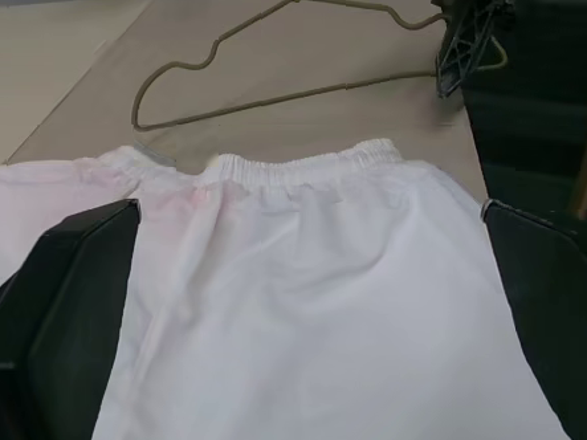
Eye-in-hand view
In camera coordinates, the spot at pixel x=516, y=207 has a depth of 10 cm.
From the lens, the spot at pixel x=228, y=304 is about 28 cm away.
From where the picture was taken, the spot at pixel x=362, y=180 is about 34 cm away.
